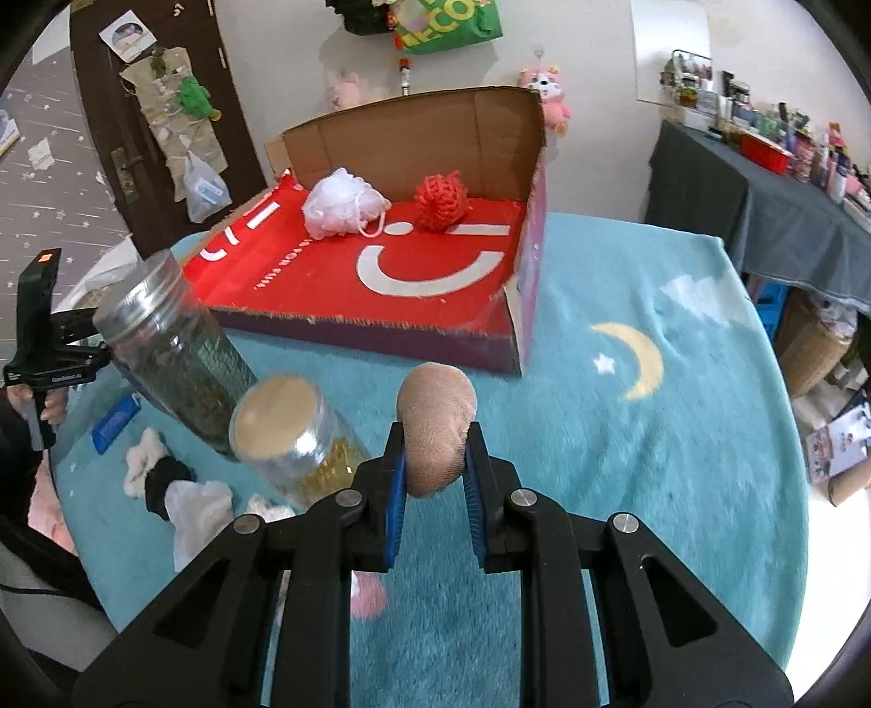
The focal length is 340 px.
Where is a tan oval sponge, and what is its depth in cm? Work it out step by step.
Pixel: (436, 402)
Edges: (404, 432), (470, 423)
Span in the image = sqrt((470 - 404)^2 + (432 - 423)^2) = 67 px
Real span ≈ 2.2 cm
Depth = focal length * real span / span in the image = 340 * 2.2 / 67 = 11.2 cm
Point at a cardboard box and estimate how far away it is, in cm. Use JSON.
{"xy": [455, 295], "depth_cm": 25.4}
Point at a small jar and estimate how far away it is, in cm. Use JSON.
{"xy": [286, 428], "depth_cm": 10.2}
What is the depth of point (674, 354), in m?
0.18
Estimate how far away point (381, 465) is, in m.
0.09
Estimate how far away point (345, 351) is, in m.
0.24
